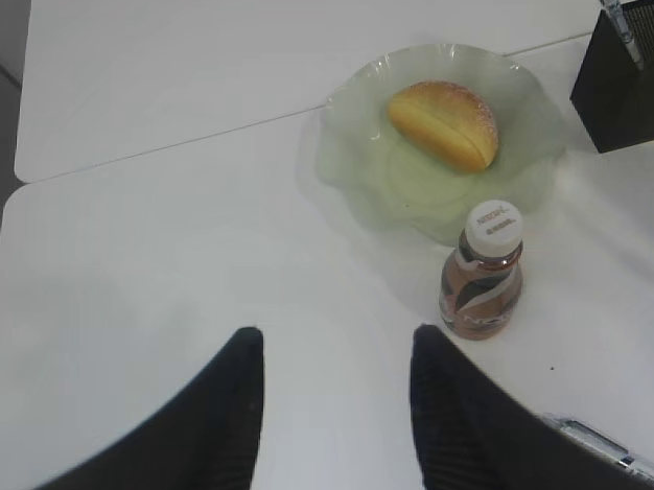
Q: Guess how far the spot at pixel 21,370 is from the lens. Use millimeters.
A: Approximately 493 millimeters.
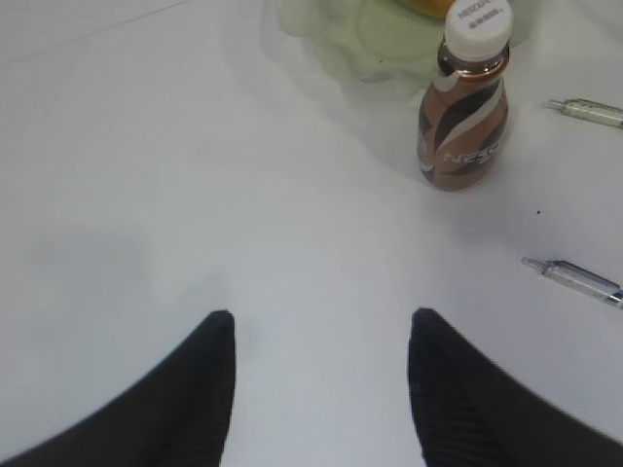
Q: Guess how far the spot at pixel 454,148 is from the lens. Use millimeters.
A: Approximately 312 millimeters.
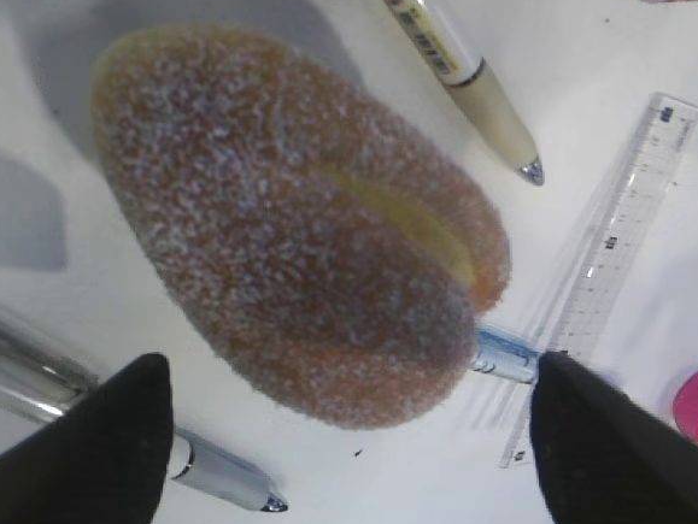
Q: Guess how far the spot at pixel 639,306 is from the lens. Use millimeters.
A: Approximately 272 millimeters.
